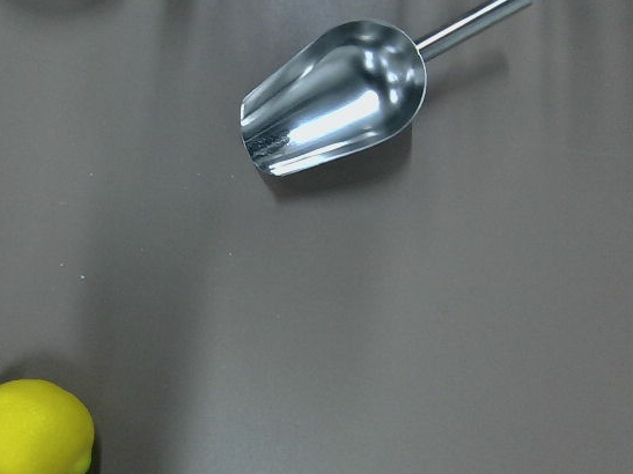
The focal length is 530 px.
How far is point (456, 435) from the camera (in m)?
0.399
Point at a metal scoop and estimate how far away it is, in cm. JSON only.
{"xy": [351, 89], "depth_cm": 40.0}
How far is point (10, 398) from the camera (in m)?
0.363
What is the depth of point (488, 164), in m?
0.430
